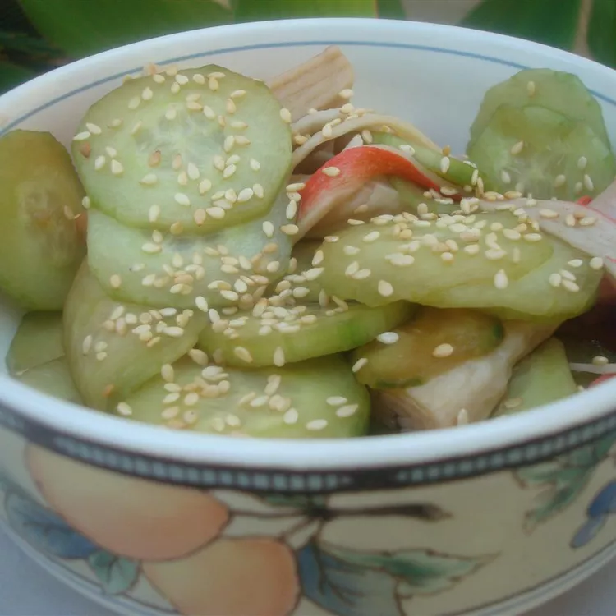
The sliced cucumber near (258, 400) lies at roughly 19 centimetres from the camera.
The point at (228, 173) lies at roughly 21 centimetres from the camera.
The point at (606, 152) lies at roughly 24 centimetres from the camera.
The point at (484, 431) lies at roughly 16 centimetres from the camera.
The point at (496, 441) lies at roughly 16 centimetres from the camera.
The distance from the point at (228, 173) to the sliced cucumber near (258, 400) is 5 centimetres.
